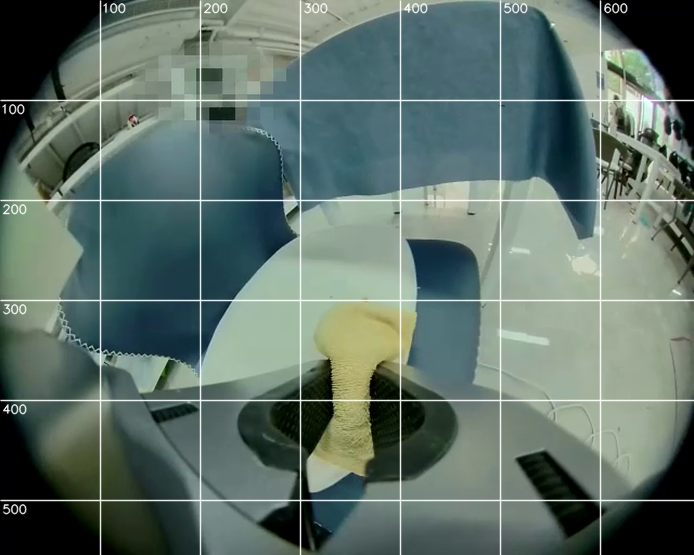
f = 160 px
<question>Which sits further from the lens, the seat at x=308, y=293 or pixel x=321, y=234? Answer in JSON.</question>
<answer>{"answer": "pixel x=321, y=234"}</answer>
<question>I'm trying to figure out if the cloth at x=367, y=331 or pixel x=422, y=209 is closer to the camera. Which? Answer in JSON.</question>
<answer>{"answer": "cloth at x=367, y=331"}</answer>
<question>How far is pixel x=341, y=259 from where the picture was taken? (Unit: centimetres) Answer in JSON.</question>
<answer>{"answer_cm": 24.3}</answer>
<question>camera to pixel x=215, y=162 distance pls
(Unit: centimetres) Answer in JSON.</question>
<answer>{"answer_cm": 21.2}</answer>
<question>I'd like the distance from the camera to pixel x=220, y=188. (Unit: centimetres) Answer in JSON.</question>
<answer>{"answer_cm": 23.4}</answer>
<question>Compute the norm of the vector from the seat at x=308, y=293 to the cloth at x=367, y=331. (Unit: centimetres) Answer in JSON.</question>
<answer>{"answer_cm": 13.3}</answer>
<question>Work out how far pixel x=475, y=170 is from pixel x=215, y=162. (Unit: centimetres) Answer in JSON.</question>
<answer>{"answer_cm": 48.4}</answer>
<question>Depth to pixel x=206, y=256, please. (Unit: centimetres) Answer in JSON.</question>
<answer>{"answer_cm": 23.8}</answer>
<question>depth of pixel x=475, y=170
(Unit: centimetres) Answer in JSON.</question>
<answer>{"answer_cm": 22.8}</answer>
